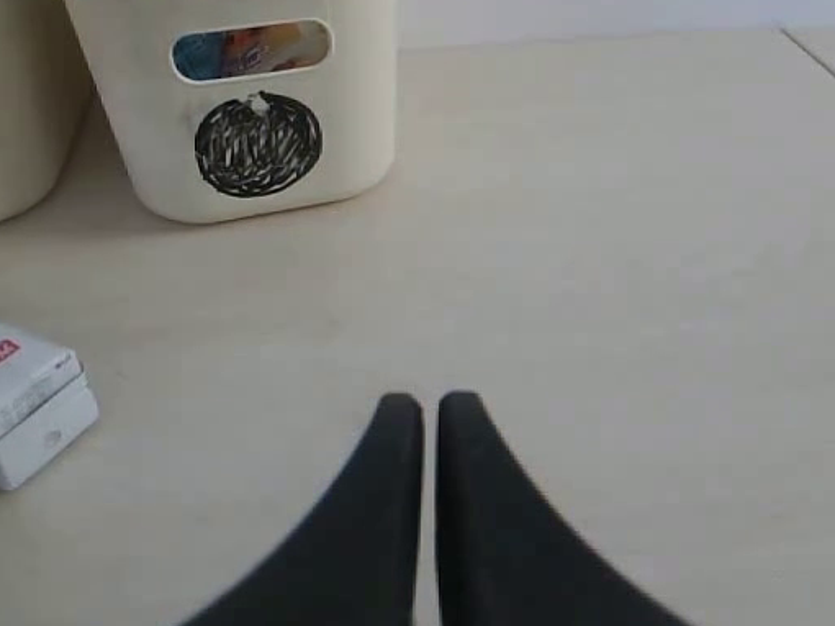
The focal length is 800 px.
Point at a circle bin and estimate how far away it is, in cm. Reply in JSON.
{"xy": [336, 153], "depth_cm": 45.8}
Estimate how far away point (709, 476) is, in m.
0.324
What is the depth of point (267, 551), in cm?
30.1
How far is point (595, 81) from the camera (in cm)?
61.2
